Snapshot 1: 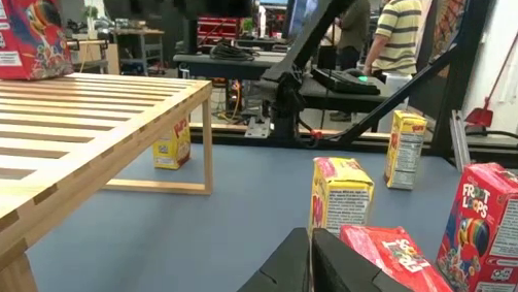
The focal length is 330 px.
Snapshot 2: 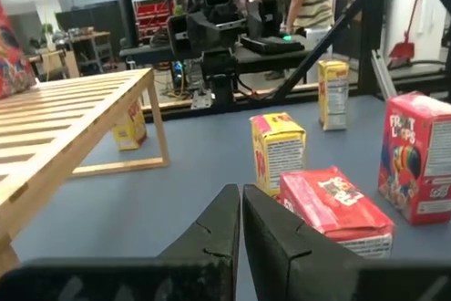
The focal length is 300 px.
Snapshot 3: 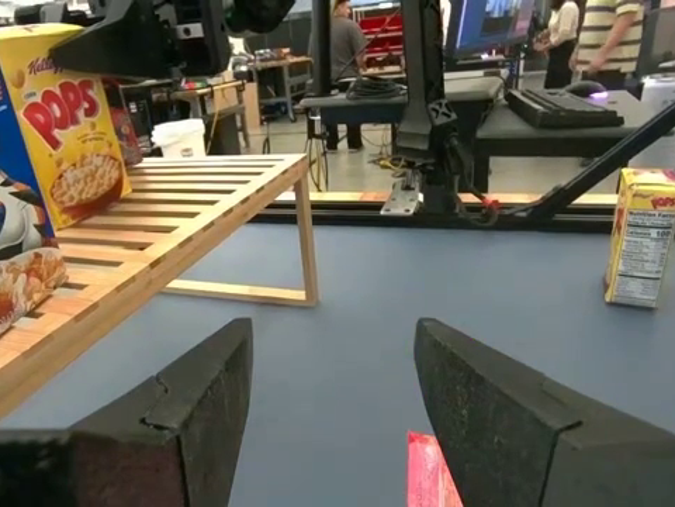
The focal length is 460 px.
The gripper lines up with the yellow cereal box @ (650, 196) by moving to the right.
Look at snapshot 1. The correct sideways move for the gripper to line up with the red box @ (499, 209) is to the right.
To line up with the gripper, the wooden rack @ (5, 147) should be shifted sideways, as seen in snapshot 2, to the right.
